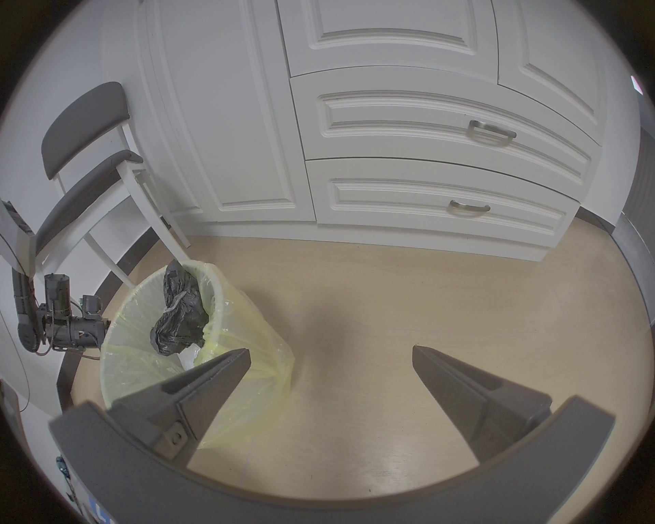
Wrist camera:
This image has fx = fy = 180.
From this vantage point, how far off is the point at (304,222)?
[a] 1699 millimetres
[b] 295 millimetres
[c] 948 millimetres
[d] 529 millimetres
d
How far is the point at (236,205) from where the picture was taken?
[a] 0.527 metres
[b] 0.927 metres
a
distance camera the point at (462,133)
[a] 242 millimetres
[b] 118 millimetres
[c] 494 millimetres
a
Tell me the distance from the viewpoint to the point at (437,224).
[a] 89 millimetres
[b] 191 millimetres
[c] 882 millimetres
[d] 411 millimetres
d
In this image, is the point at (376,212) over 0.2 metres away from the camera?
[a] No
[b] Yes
b
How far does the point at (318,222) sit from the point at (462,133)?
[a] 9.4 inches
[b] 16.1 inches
b
